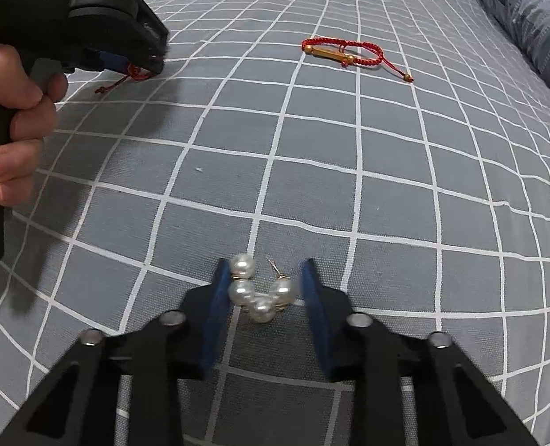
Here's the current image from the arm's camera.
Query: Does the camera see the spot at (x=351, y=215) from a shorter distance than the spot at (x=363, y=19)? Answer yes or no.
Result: yes
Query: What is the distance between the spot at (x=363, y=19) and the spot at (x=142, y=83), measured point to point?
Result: The distance is about 30.2 cm.
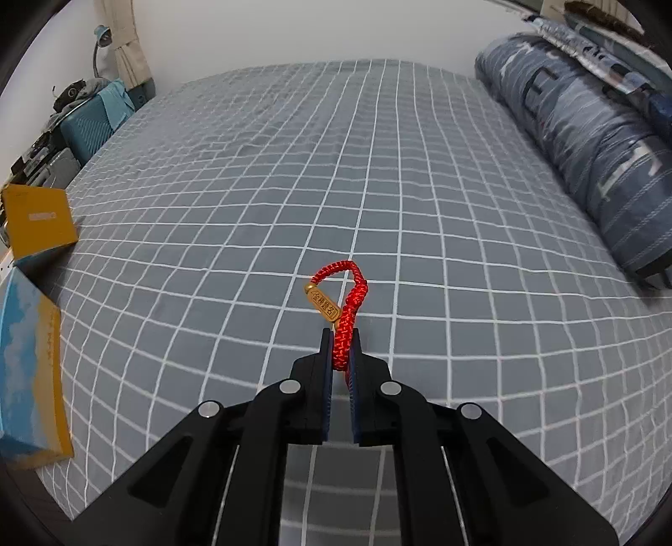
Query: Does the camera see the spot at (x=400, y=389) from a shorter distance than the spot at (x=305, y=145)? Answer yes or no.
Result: yes
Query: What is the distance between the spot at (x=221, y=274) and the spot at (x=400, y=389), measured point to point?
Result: The distance is about 23.3 cm.
